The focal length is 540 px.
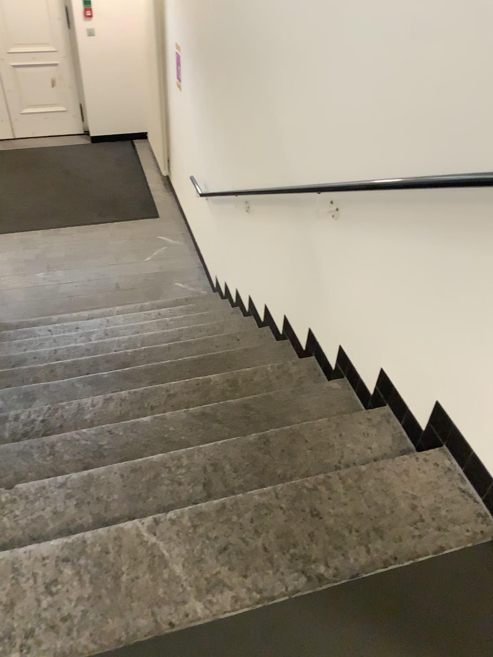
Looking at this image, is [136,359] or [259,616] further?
[136,359]

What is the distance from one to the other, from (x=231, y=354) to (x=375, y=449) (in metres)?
1.25

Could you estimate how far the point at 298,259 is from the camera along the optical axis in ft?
9.01

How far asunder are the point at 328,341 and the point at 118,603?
5.03 feet

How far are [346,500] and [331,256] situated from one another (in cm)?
114

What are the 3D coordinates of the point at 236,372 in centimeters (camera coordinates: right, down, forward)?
(-4, 24, 262)

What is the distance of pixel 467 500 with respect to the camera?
1517 millimetres

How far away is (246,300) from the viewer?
12.3 ft

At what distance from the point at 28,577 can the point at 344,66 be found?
6.14 ft

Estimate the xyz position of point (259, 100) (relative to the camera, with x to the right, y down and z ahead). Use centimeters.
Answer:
(8, -120, 294)

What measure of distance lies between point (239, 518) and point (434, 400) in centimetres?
72

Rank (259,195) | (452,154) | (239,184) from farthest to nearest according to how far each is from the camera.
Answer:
(239,184) → (259,195) → (452,154)

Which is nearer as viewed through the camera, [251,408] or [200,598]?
[200,598]

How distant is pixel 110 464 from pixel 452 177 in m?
1.39

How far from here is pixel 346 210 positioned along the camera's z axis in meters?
2.13

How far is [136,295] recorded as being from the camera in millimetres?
4527

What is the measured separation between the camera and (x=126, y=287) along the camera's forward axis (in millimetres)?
4691

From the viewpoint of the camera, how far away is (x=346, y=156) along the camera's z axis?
2.04 metres

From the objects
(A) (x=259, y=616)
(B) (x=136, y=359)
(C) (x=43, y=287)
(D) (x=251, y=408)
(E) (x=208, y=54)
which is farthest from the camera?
(C) (x=43, y=287)

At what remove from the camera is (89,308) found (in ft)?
14.1

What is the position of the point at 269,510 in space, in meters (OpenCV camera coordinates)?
(0.07, 0.51, 1.48)

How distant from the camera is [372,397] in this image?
6.88 feet

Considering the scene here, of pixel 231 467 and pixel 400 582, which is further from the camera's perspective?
pixel 231 467
